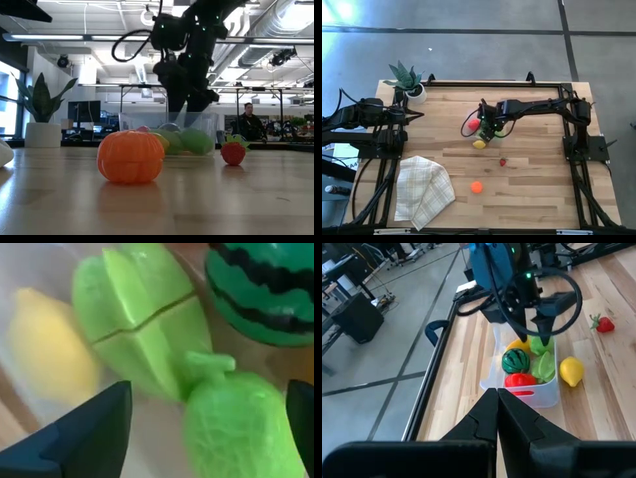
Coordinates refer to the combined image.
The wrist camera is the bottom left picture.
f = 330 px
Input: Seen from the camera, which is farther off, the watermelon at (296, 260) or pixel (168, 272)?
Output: pixel (168, 272)
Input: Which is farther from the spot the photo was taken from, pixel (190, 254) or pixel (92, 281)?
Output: pixel (190, 254)
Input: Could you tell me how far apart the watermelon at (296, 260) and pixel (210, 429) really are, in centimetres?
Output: 6.8 cm
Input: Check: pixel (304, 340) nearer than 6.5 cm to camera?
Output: no
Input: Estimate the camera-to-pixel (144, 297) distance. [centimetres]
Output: 12.1 cm
